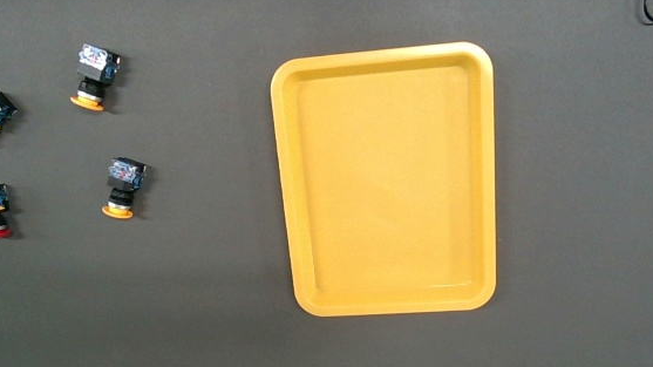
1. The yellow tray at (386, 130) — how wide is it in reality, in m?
0.263 metres.
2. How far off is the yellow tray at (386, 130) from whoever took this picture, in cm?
57.7 centimetres.
